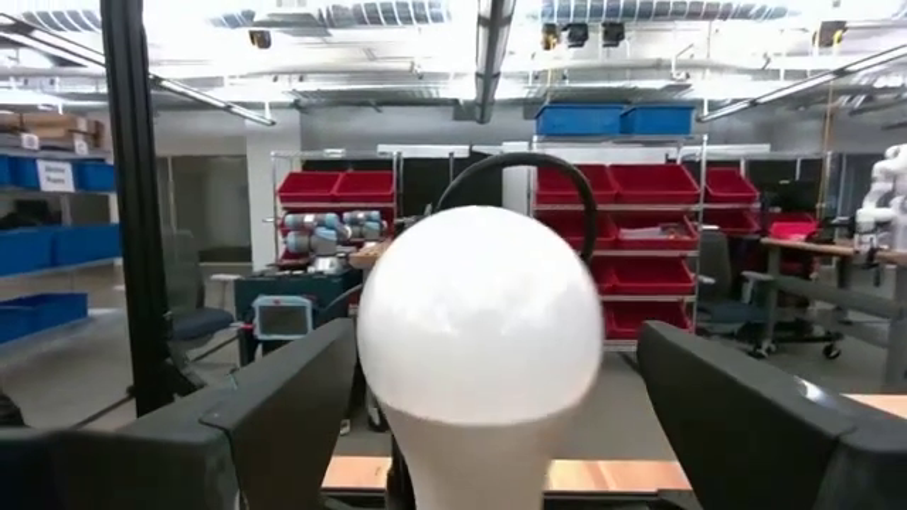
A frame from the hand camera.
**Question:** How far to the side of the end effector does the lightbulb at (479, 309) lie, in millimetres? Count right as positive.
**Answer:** -5

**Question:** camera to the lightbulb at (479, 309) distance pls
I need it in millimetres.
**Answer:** 105

